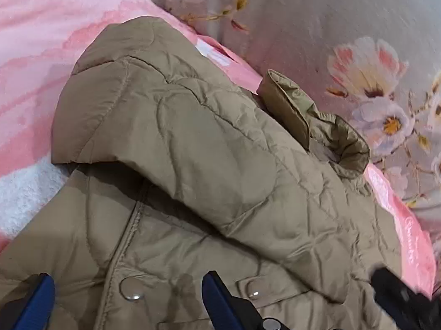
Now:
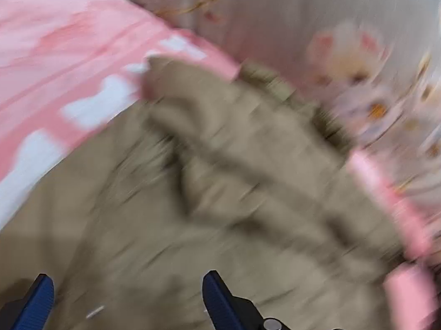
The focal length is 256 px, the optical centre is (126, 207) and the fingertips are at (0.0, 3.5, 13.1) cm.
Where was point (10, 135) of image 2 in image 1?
[45, 120]
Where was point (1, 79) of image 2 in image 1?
[32, 67]
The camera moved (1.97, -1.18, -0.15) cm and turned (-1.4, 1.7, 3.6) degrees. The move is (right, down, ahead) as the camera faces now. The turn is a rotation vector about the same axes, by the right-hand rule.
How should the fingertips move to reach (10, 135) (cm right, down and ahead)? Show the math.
In image 1: (45, 120)
Lens distortion: too large to triangulate
Depth by eye ~ 19.2 cm
Right of the camera ~ -9.7 cm
Down from the camera ~ -6.0 cm
From the fingertips = (right, down, depth) - fingertips = (-9.7, -6.0, 19.2) - (0.0, 3.5, 13.1) = (-9.7, -9.5, 6.1) cm
Between the fingers? no
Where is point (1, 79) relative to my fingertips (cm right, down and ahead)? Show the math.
In image 1: (32, 67)
Lens distortion: too large to triangulate
Depth by eye ~ 24.0 cm
Right of the camera ~ -14.3 cm
Down from the camera ~ -14.6 cm
From the fingertips = (right, down, depth) - fingertips = (-14.3, -14.6, 24.0) - (0.0, 3.5, 13.1) = (-14.3, -18.1, 10.9) cm
Between the fingers? no
